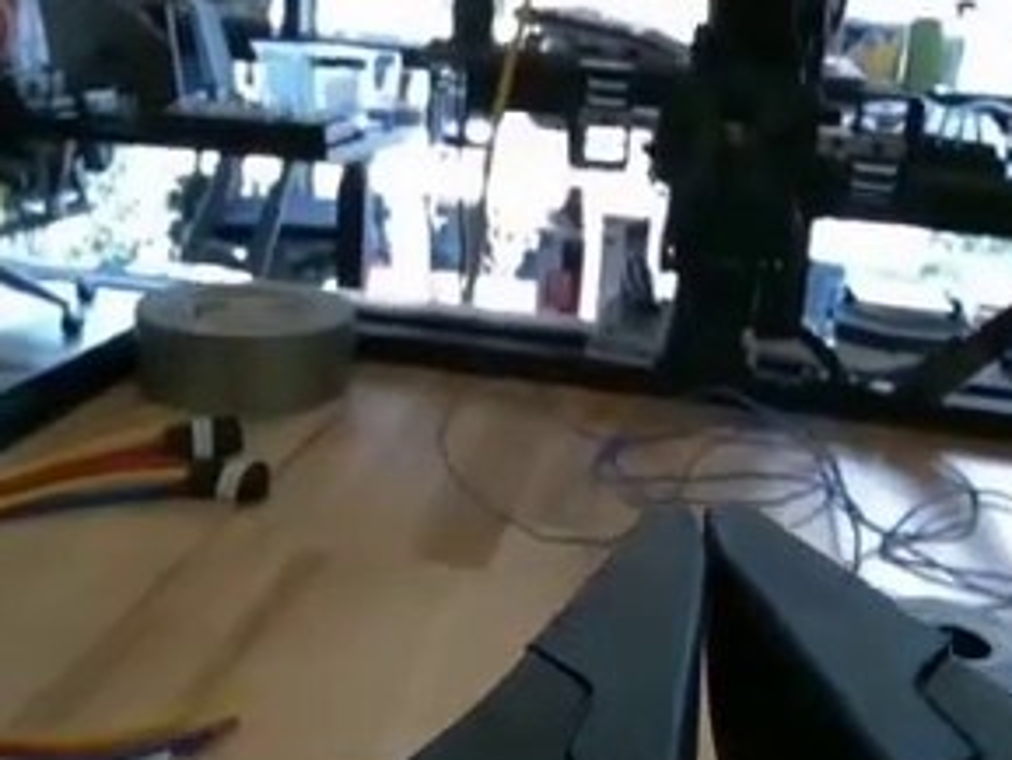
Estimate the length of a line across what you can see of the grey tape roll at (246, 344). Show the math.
Real size: about 12.7 cm
Edge pixels: (138, 351), (351, 351)
Apparent size = 351 - 138 = 213 px
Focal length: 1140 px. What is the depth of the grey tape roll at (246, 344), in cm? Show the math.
Depth = focal length * real size / apparent size = 1140 * 12.7 / 213 = 68.0 cm
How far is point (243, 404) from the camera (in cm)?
67.7
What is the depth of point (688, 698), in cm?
6.6
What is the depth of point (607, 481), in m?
0.622
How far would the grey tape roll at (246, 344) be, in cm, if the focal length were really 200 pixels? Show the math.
Depth = focal length * real size / apparent size = 200 * 12.7 / 213 = 11.9 cm
